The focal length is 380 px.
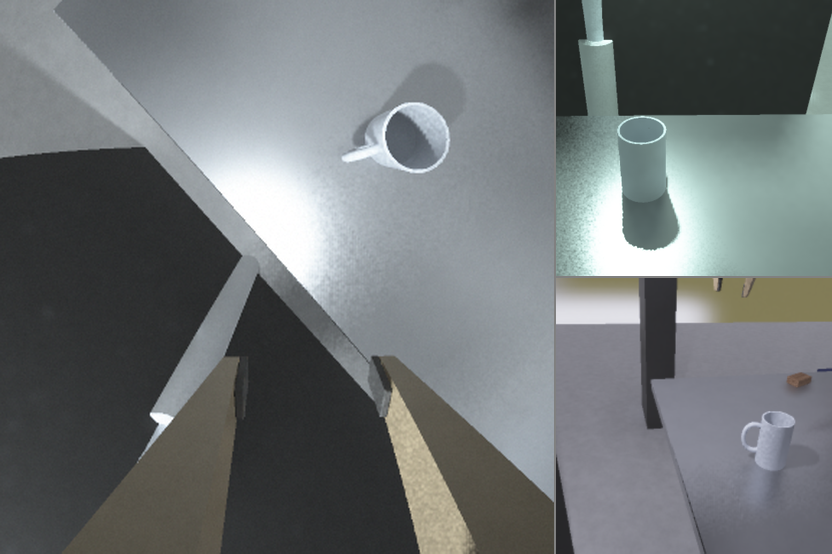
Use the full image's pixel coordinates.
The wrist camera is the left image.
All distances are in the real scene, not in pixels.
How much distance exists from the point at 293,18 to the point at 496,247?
1.273ft

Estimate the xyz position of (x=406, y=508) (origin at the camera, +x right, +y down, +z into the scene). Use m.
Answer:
(0.459, 0.813, 1.103)

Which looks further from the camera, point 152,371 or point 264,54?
point 152,371

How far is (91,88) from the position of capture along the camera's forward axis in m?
1.246

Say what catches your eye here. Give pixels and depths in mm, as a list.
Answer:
- mug [406,139]: 409 mm

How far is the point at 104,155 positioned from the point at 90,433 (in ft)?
2.754

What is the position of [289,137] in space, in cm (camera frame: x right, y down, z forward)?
(1.5, -16.4, 42.5)

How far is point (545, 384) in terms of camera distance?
0.507 metres

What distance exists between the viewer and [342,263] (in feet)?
1.542

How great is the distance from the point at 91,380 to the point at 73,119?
49.08 inches

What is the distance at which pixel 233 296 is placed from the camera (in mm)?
1045

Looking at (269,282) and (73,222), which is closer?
(73,222)

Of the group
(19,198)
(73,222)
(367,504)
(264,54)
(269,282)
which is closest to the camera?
(264,54)

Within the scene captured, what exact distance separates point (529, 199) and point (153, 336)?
2.222ft

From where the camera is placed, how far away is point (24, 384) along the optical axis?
0.401 meters

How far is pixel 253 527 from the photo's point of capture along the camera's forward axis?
1.819 ft

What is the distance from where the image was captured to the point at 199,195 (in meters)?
1.363

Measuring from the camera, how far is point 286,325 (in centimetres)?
133.0
